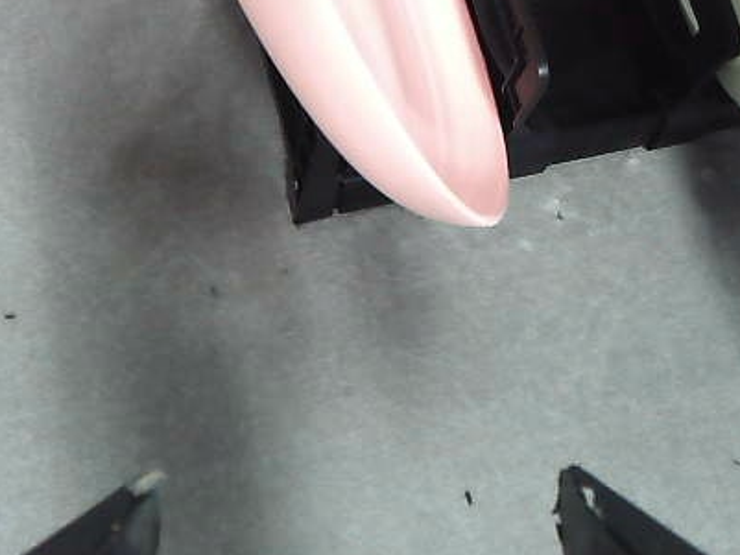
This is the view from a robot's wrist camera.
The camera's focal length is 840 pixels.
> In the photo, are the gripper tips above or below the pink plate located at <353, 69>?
below
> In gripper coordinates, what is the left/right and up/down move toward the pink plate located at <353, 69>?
left: 0.3 cm; up: 5.3 cm
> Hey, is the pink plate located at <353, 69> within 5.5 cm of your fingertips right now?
no
